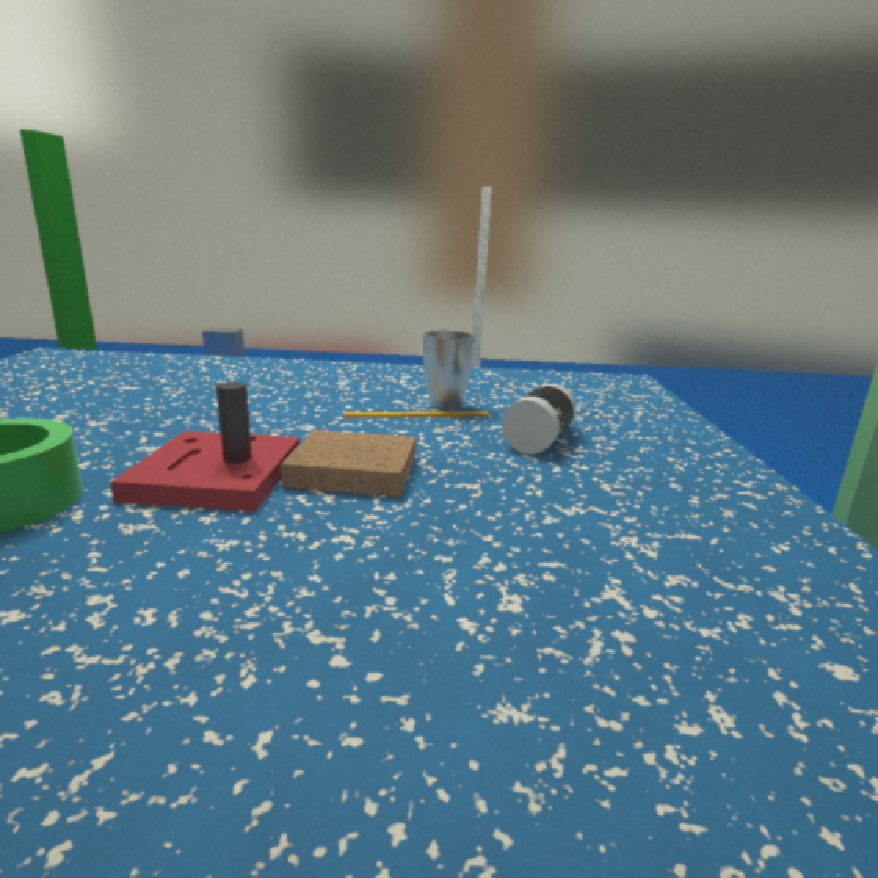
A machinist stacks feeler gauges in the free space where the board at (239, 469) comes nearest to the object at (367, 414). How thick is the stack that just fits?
11.5 cm
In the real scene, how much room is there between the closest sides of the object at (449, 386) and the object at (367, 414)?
1.6 cm
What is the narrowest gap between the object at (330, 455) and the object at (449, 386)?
15.1 cm
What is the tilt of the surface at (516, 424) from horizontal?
90°
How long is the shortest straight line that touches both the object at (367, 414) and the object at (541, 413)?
5.5 cm
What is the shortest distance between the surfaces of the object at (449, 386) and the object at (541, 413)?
8.7 cm
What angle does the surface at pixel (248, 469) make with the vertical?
89°
